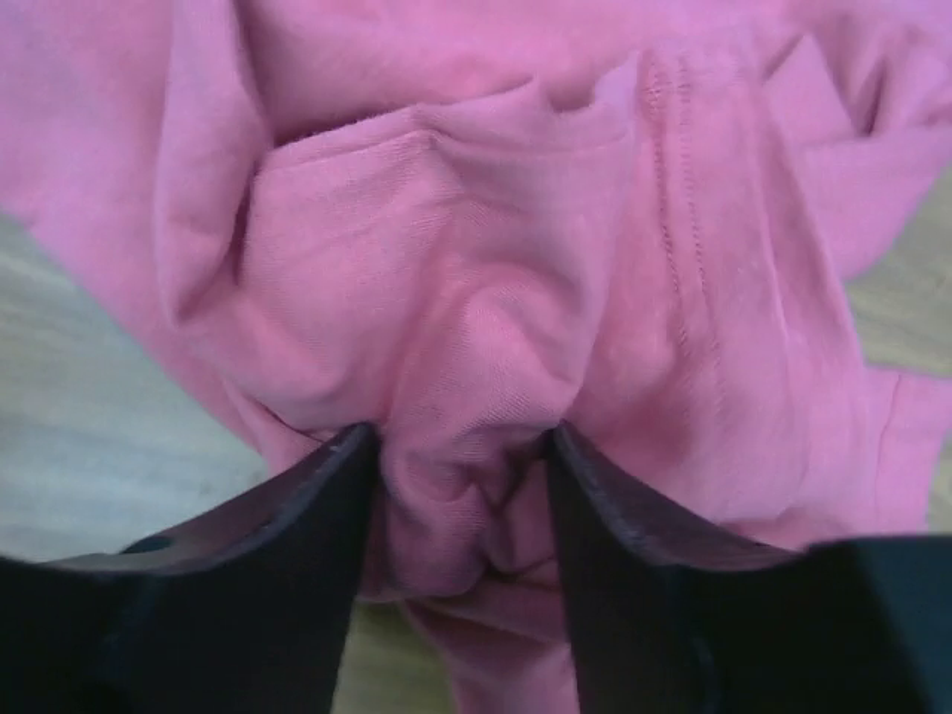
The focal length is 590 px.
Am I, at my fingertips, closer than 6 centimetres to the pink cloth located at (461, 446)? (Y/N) Y.
